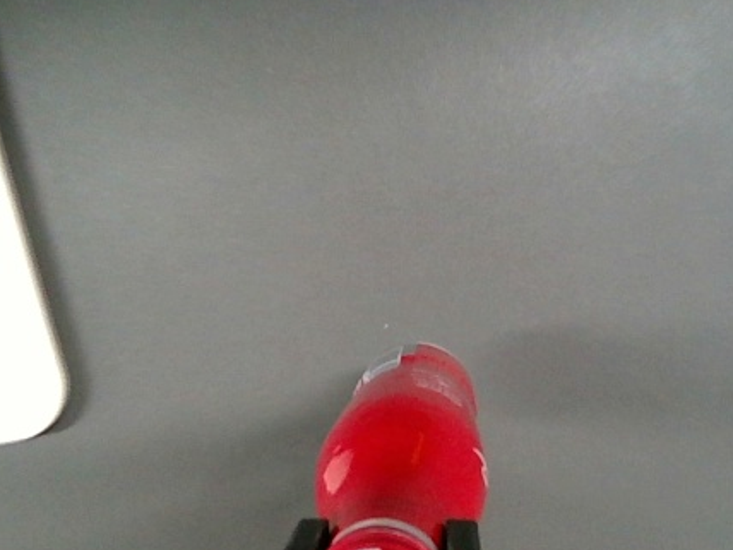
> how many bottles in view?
There is one bottle.
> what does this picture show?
A red bottle at the gripper's dark fingertips above a plain grey surface, with part of a white object with a rounded corner at the left edge.
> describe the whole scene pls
The view looks onto a mostly empty grey surface with soft shadows. A shiny red bottle is at the bottom, between two dark gripper tips. On the left, a bright white object with a rounded corner is cut off by the edge of the frame.
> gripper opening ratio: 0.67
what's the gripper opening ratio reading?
0.67
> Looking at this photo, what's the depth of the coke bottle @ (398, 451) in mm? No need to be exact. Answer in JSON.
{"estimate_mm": 161}
